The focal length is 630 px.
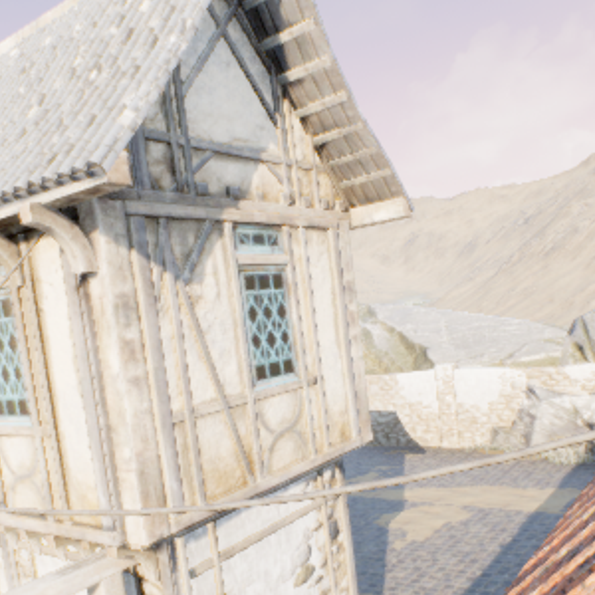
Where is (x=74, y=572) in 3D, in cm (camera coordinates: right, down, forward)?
(-205, 254, 557)

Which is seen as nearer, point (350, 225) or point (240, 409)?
point (240, 409)

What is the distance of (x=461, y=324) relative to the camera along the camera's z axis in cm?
3011

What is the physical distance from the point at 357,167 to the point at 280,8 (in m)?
2.07

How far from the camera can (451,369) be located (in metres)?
23.9

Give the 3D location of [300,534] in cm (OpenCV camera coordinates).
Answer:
(4, 289, 740)

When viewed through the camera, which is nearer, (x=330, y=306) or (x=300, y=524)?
(x=300, y=524)

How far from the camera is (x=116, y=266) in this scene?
18.1ft

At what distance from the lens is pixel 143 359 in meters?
5.61

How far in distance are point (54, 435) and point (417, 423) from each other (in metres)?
20.7

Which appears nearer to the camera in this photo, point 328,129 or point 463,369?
point 328,129

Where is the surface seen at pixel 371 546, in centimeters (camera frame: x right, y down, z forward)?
(183, 613, 1489)

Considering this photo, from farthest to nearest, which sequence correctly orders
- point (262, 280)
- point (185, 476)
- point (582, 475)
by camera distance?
point (582, 475)
point (262, 280)
point (185, 476)

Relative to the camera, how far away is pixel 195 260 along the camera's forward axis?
6241 millimetres

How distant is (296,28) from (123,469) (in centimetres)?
507

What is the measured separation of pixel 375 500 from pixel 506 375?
7.51m

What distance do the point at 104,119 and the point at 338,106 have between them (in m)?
3.53

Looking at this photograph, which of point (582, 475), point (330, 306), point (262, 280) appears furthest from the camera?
point (582, 475)

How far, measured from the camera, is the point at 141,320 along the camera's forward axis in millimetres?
5635

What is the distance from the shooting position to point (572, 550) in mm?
4671

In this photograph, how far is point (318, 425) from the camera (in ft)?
25.0

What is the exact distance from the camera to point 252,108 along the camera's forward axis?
24.6 ft

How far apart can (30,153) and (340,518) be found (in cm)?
560
